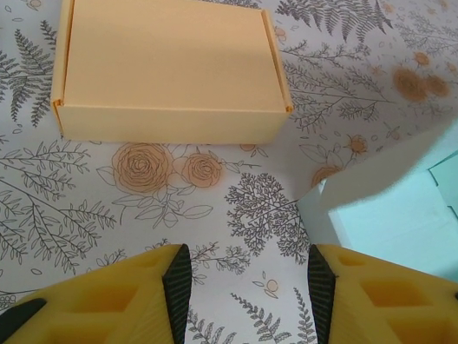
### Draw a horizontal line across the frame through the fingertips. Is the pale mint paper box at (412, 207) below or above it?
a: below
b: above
b

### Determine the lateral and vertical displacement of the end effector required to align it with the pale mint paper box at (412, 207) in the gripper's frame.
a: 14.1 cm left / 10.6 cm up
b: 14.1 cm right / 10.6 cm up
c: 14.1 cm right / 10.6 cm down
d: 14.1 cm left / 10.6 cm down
c

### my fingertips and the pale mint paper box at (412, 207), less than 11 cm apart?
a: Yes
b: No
b

